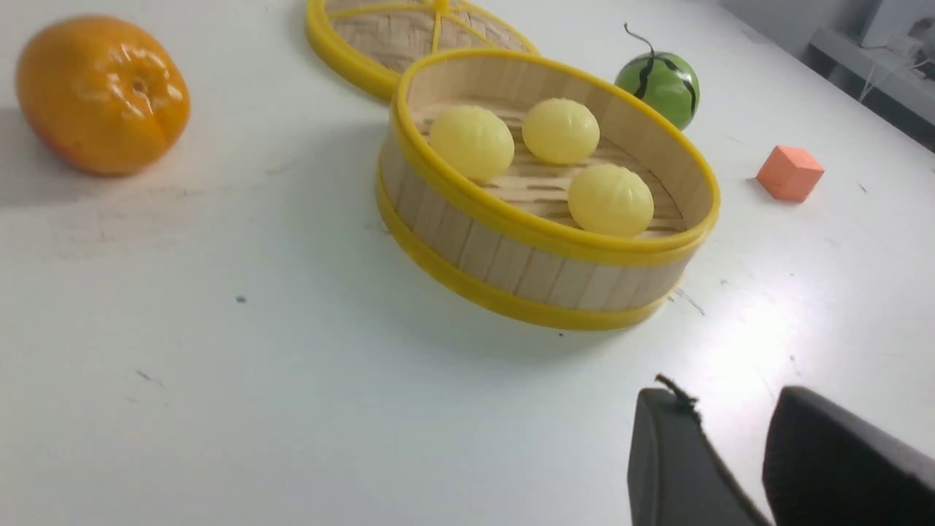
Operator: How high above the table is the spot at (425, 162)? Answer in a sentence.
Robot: Relative to the table, the height of the spot at (425, 162) is 0.063 metres.
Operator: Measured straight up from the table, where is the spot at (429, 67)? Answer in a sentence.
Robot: Relative to the table, the height of the spot at (429, 67) is 0.066 metres.
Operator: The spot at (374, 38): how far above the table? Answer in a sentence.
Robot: The spot at (374, 38) is 0.029 metres above the table.
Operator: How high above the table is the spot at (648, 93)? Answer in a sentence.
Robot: Relative to the table, the height of the spot at (648, 93) is 0.065 metres.
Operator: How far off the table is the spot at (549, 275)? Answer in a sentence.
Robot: Measured up from the table, the spot at (549, 275) is at 0.039 metres.
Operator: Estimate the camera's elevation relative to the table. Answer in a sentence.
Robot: The camera is 0.255 metres above the table.
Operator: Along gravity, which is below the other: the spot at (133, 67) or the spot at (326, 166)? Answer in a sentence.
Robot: The one that's lower is the spot at (326, 166).
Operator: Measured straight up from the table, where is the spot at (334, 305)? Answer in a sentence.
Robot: Relative to the table, the height of the spot at (334, 305) is 0.000 metres.
